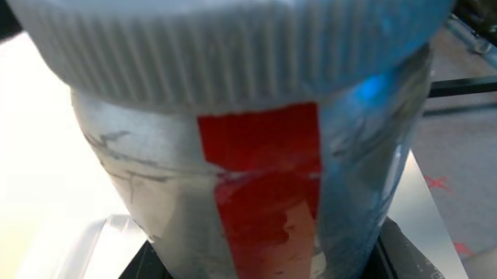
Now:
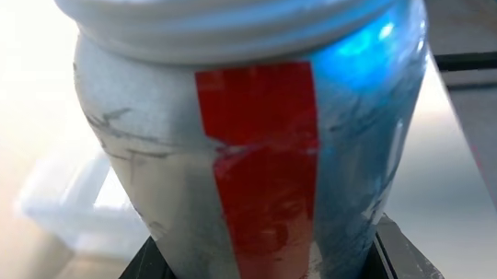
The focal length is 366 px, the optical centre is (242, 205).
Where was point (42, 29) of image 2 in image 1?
[23, 101]
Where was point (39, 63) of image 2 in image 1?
[20, 137]
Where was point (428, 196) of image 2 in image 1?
hidden
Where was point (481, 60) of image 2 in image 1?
[444, 88]
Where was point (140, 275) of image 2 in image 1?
on the gripper
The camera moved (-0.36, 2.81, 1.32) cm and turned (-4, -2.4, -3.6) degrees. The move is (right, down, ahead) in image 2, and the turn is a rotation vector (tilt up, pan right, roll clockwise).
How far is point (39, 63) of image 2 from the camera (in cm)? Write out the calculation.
Same point in image 1: (20, 137)
Lens distortion: small
Corrected for the turn = (20, 137) rotated by (4, 2.4, 3.6) degrees = (42, 99)
Parallax in y = 99 - 63 = 36 px
Pixels from centre = 99 - 205 = -106 px
Depth = (focal length * move down - pixels from centre * move ahead) / parallax = (366 * 2.81 - (-106) * 1.32) / 36 = (1028.46 - (-139.92)) / 36 = 1168.38 / 36 = 32.5 cm
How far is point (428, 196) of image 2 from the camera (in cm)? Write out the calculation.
Same point in image 1: hidden, so can't triangulate
Depth by eye ~ 22.7 cm
